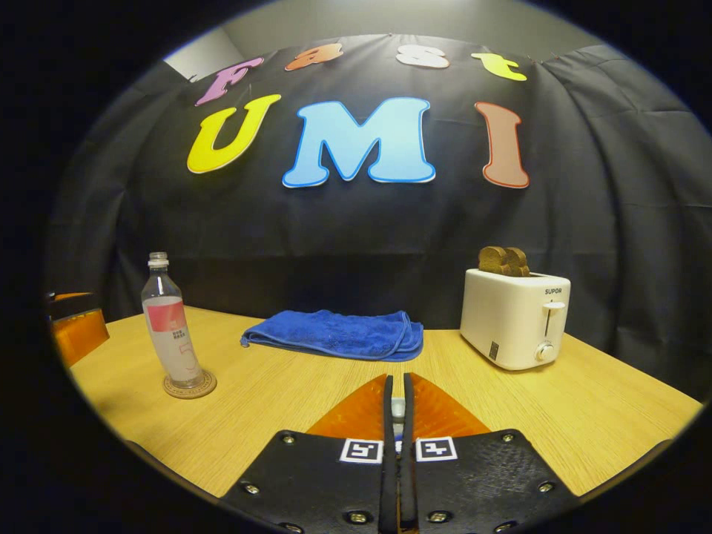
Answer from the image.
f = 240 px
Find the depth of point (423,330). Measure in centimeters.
53 cm
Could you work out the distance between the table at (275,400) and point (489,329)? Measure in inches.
14 in
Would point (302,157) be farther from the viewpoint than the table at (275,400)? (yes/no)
yes
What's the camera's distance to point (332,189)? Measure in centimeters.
51 cm
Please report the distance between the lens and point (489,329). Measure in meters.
0.33 m
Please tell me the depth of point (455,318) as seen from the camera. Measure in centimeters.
51 cm
